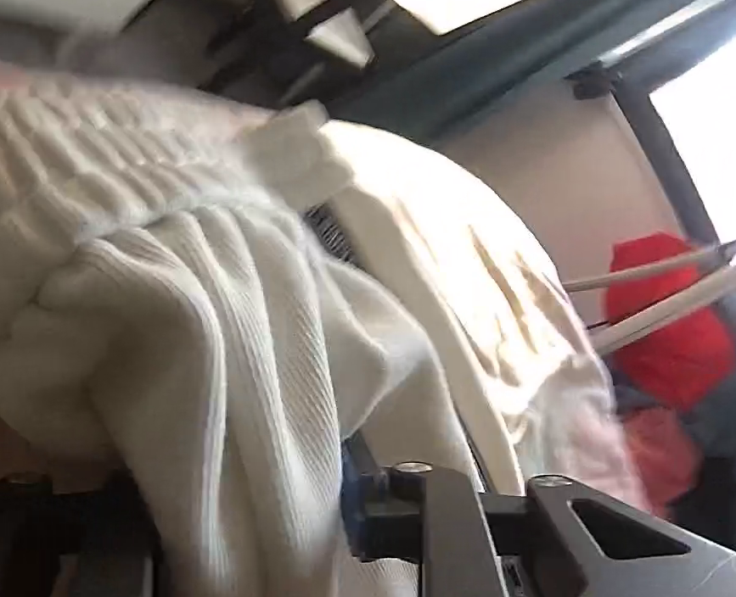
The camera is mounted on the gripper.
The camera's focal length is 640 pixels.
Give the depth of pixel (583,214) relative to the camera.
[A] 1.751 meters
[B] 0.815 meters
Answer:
A
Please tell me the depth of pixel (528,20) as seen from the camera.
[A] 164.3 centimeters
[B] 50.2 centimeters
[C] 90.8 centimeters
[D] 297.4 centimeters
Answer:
A
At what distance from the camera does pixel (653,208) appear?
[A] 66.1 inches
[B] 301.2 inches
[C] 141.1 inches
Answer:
A
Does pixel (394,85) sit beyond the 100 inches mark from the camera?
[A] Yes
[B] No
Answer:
B
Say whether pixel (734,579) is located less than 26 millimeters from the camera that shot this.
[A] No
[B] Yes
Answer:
A
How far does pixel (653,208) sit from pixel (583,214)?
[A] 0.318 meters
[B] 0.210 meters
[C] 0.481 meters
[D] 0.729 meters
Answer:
B
